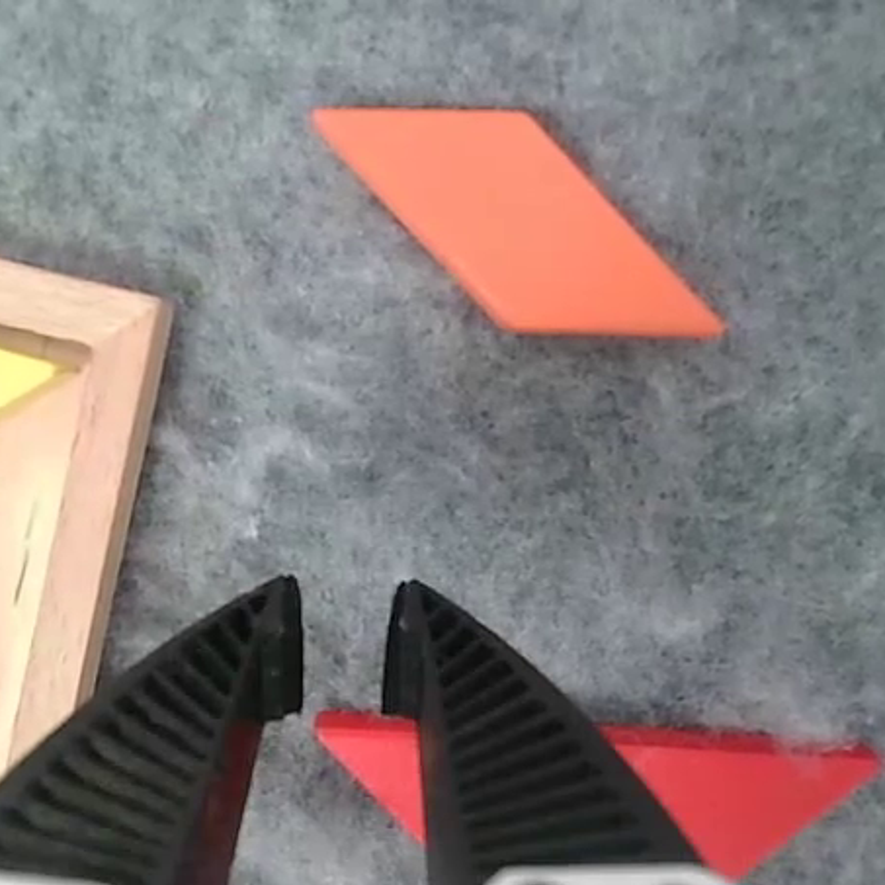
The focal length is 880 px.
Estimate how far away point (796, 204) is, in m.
0.149
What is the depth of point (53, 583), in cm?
15.3
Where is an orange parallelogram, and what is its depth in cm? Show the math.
Position in the image: (516, 219)
Edges: (456, 280), (578, 165)
Span in pixels = √((578 - 456)² + (280 - 165)²) = 168 px
True span ≈ 2.6 cm
Depth = focal length · true span / span in pixels = 880 · 2.6 / 168 = 13.6 cm
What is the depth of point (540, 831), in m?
0.083
